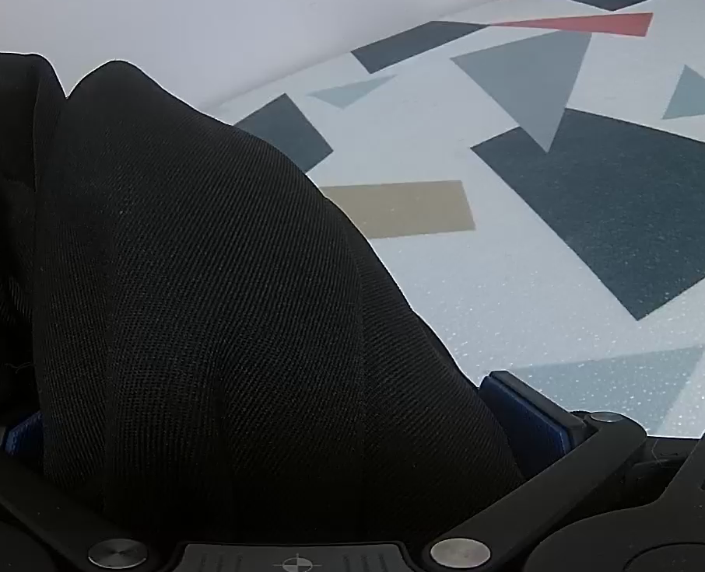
The depth of the surface at <231, 50> exceeds that of the surface at <541, 371> by 10.8 inches.
The depth of the surface at <537, 141> exceeds that of the surface at <618, 193> by 1.9 inches.
The depth of the surface at <156, 31> exceeds that of the surface at <592, 475> by 14.0 inches.
The depth at the surface at <249, 66> is 18.4 inches.
